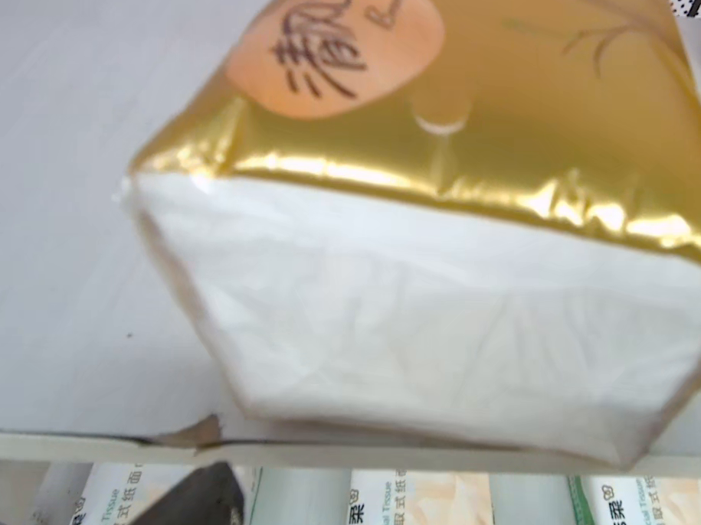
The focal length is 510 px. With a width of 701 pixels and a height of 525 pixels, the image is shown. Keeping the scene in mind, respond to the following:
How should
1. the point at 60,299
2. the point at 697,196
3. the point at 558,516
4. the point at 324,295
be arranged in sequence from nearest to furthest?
the point at 697,196
the point at 324,295
the point at 60,299
the point at 558,516

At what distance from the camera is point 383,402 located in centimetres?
10.3

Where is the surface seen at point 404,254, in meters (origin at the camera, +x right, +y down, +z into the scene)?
(0.008, -0.001, 0.070)

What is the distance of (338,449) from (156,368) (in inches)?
1.76

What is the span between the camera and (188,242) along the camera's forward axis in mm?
76

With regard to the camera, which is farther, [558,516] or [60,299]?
[558,516]

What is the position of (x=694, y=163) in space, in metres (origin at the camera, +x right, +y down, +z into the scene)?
(0.046, -0.012, 0.060)

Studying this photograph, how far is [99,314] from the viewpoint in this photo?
0.141 meters

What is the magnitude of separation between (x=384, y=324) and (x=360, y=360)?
0.012m

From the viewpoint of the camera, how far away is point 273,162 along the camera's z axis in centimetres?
6.5

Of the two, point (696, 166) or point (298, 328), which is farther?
point (298, 328)

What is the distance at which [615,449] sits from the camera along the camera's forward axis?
3.79 inches

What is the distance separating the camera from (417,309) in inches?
3.09

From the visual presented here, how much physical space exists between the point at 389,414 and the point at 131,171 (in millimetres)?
63

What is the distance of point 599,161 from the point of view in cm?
6.0

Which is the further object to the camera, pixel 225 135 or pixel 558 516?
pixel 558 516

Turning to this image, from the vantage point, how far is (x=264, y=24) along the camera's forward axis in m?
0.075

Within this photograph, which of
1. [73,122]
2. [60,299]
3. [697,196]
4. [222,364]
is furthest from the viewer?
[73,122]

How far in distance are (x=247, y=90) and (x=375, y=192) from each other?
0.020 m

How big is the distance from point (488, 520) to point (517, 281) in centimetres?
29.1

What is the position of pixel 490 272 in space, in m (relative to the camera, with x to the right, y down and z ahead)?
(0.019, 0.001, 0.069)

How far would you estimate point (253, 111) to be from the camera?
0.067m
